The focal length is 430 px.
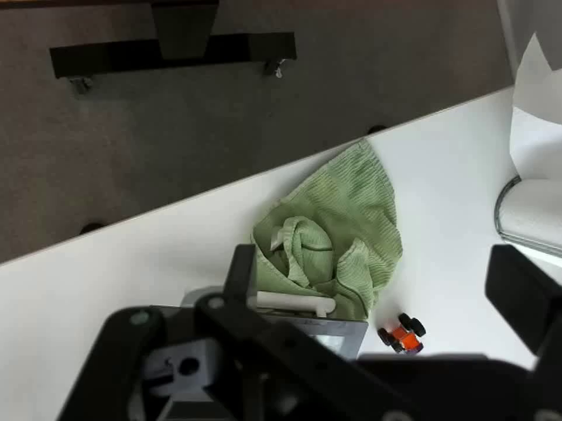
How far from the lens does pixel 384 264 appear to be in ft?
1.94

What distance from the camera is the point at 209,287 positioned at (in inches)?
22.50

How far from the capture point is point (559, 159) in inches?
24.80

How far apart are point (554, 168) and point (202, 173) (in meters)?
0.96

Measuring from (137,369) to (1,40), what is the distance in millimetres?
1370

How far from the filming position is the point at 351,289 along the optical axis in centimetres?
57.6

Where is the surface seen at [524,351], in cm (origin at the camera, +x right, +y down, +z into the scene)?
(41.3, 24.0, 71.7)

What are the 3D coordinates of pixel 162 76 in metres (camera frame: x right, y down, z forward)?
(-0.349, -0.395, 1.278)

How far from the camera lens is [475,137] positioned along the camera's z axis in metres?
0.63

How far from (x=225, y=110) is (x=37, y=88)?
0.52 meters

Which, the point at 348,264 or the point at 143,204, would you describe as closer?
the point at 348,264

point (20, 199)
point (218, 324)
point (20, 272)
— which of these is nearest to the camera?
point (218, 324)

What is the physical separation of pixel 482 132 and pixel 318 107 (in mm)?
836

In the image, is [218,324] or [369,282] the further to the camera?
[369,282]

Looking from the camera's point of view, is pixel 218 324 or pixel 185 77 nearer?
pixel 218 324

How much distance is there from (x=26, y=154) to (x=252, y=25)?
0.76 meters

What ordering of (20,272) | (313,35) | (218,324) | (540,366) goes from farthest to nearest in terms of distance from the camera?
(313,35) > (20,272) > (218,324) > (540,366)

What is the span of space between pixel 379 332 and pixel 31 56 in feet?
3.79

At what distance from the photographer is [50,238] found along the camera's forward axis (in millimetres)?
1263

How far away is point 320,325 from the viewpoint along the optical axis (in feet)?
1.79

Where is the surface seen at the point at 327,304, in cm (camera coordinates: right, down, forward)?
(6.2, 12.5, 56.8)

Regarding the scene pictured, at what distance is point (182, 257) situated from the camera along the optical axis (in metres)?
0.56

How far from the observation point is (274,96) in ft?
4.51
